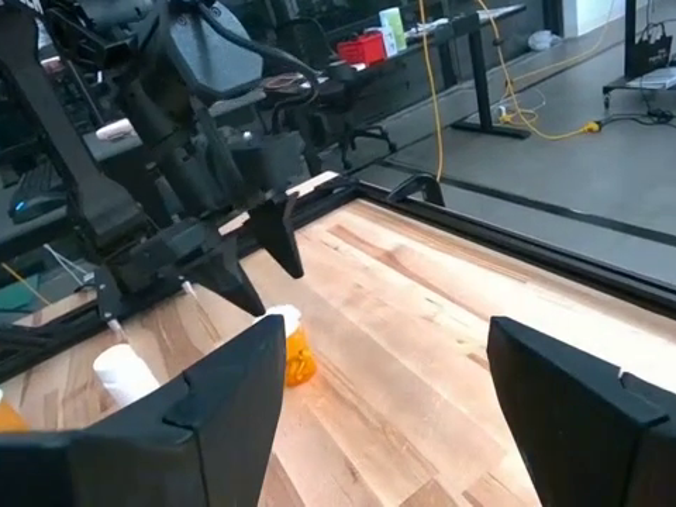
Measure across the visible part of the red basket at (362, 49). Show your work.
Real span ≈ 24.7 cm
Opposite edges: (340, 58), (383, 44)
Span in the image = √((383 - 340)² + (58 - 44)²) = 45 px
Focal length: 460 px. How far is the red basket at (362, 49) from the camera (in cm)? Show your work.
Distance from the camera = focal length × real span / span in the image = 460 × 24.7 / 45 = 252.5 cm
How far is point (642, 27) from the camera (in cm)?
338.6
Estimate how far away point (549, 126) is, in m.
3.197
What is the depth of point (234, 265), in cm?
34.9
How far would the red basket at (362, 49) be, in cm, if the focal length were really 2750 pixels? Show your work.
Distance from the camera = focal length × real span / span in the image = 2750 × 24.7 / 45 = 1509.4 cm
